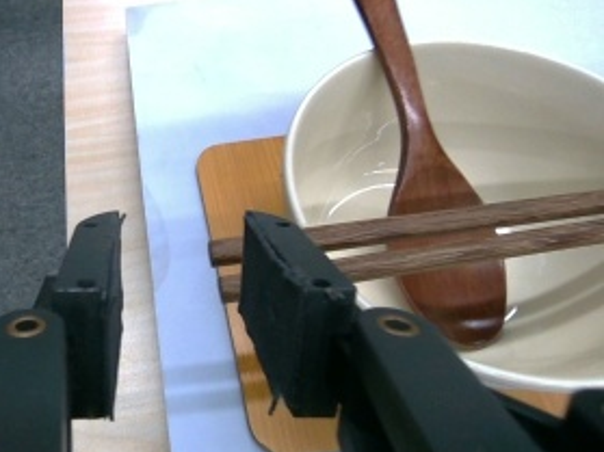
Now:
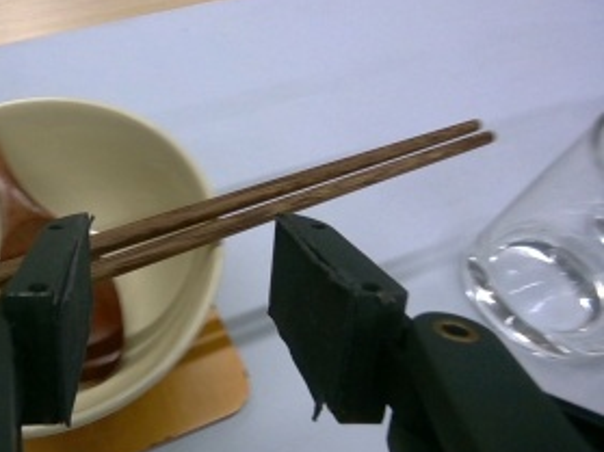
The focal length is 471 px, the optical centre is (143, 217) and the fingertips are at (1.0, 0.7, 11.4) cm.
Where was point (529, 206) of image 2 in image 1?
out of view
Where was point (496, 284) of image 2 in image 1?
out of view
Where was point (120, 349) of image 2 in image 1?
[499, 316]
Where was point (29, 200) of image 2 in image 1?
[436, 146]
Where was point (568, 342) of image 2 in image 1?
out of view
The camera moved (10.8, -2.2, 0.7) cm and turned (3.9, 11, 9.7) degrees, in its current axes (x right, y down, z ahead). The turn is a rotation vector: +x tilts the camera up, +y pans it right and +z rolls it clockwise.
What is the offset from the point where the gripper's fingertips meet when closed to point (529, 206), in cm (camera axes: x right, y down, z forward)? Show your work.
Match in image 1: out of view, so can't triangulate
Depth ~ 17.9 cm
Right of the camera = (x - centre x) * depth / focal length = (529 - 143) * 17.9 / 471 = 14.7 cm
Down from the camera = (y - centre y) * depth / focal length = (206 - 217) * 17.9 / 471 = -0.4 cm
From the fingertips = (right, down, depth) - fingertips = (14.7, -0.4, 17.9) - (1.0, 0.7, 11.4) = (13.7, -1.1, 6.5) cm
Would the fingertips close on that exact spot? no
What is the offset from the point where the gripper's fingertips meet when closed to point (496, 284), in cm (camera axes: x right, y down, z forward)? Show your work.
Match in image 1: out of view, so can't triangulate
Depth ~ 20.0 cm
Right of the camera ~ 15.2 cm
Down from the camera ~ 2.9 cm
From the fingertips = (right, down, depth) - fingertips = (15.2, 2.9, 20.0) - (1.0, 0.7, 11.4) = (14.2, 2.2, 8.6) cm
Would the fingertips close on that exact spot? no
